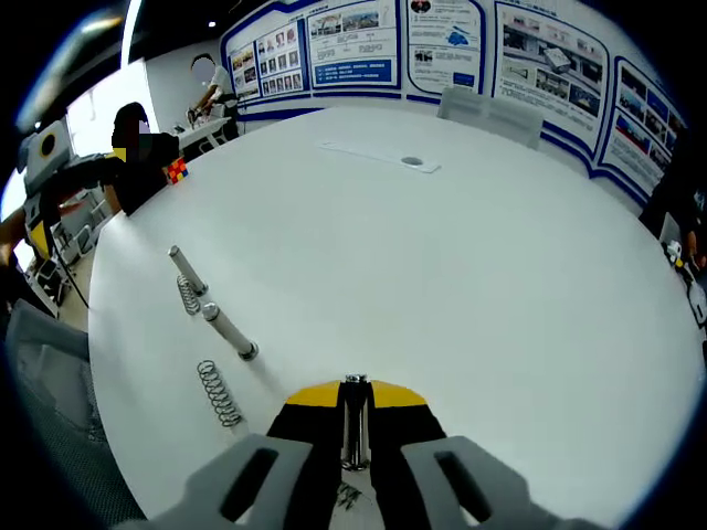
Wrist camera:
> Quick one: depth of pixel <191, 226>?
Around 282 mm.
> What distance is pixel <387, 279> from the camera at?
About 200 mm.
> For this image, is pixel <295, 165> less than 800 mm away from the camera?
yes
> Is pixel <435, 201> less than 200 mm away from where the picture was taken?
no
